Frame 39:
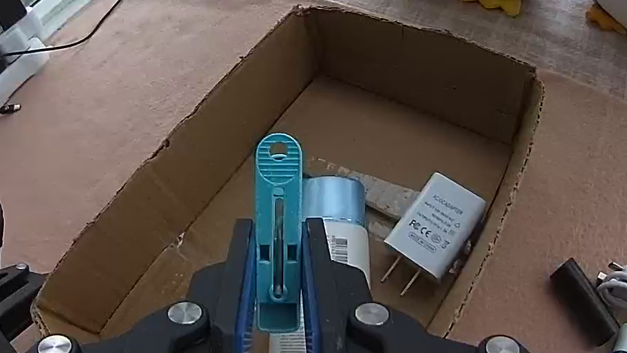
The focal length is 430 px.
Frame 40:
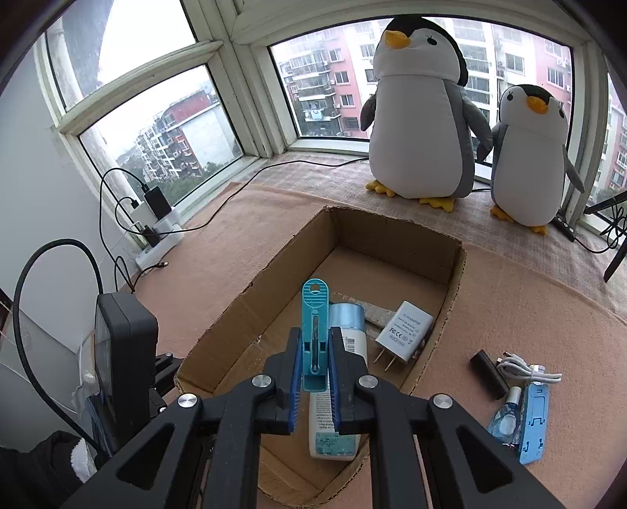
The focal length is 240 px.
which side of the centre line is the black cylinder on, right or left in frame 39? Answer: right
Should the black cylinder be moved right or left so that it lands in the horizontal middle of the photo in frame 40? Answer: left
